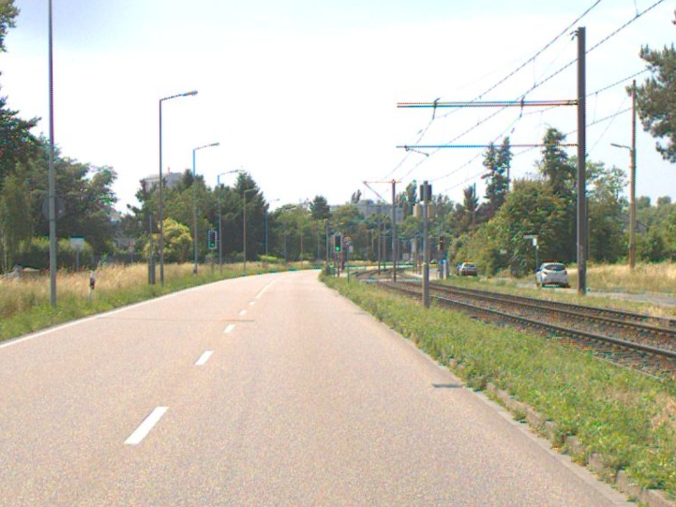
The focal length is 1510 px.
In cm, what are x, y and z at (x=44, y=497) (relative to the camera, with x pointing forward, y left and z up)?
(926, 180, -143)

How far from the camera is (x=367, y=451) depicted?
11.6 m

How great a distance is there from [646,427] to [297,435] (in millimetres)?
2971

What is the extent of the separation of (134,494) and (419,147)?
168 feet

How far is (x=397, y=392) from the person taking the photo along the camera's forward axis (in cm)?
1642

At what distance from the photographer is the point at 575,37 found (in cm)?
6077

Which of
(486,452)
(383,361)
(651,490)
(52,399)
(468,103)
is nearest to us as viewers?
(651,490)

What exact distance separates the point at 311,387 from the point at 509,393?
7.99 feet

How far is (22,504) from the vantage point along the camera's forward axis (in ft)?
29.6

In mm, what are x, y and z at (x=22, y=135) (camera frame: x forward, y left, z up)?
(66267, 13887, 4939)

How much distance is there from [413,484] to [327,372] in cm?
923

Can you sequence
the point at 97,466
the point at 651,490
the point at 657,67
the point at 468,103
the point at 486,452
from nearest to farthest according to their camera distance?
the point at 651,490, the point at 97,466, the point at 486,452, the point at 657,67, the point at 468,103

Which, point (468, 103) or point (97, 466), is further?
point (468, 103)

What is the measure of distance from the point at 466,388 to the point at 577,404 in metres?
3.82

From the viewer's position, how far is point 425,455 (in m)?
11.3

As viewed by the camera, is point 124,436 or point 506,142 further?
point 506,142

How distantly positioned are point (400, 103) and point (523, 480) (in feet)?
166

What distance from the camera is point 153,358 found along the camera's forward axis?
21383 mm

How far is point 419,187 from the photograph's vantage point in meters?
38.8

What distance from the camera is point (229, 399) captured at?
15582 mm

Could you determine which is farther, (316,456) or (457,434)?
(457,434)

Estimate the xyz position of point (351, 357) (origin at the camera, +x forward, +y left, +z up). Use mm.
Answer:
(21963, -192, -1437)

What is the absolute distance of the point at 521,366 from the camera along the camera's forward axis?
56.0ft
